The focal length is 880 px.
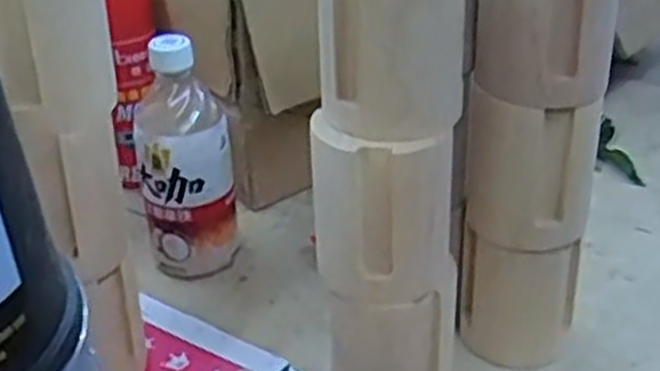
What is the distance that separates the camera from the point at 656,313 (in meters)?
0.641

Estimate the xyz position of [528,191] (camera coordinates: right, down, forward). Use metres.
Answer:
(0.123, 0.004, 0.540)

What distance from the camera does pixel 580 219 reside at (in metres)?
0.551

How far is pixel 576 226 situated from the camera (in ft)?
1.808

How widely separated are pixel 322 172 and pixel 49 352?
319 millimetres

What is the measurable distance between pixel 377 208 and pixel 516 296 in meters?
0.161

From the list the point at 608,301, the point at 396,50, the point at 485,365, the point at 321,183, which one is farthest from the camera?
the point at 608,301

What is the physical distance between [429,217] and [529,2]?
13.1cm

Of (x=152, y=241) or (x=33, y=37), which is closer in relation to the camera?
(x=33, y=37)

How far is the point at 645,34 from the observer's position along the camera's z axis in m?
0.940

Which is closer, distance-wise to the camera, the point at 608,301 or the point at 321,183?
the point at 321,183

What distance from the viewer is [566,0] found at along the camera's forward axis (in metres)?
0.471

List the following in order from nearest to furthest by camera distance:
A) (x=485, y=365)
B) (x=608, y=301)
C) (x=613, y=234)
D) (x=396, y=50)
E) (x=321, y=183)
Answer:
(x=396, y=50), (x=321, y=183), (x=485, y=365), (x=608, y=301), (x=613, y=234)

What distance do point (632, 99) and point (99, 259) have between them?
645 mm

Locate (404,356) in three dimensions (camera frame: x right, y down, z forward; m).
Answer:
(0.045, 0.103, 0.530)

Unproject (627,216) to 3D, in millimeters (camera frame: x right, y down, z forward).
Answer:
(261, 27, 759)

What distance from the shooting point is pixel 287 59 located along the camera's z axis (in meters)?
0.683

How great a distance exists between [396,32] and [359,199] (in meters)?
0.096

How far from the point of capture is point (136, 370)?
600mm

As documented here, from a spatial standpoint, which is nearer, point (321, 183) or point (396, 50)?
point (396, 50)

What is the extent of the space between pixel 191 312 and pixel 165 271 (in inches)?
1.83

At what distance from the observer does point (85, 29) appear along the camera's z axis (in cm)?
48.0

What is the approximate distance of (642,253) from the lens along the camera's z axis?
0.711 metres
